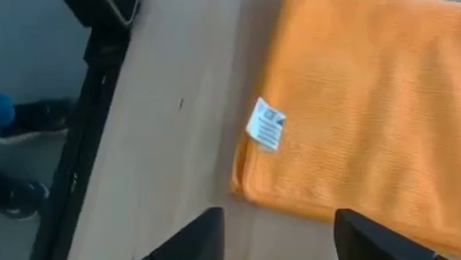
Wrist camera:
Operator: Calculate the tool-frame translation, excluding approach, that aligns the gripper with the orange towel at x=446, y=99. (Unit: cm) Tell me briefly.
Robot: The offset is 10.2 cm right and 1.4 cm up.
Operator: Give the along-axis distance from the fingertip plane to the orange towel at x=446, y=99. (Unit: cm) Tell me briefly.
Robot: Roughly 11.8 cm.
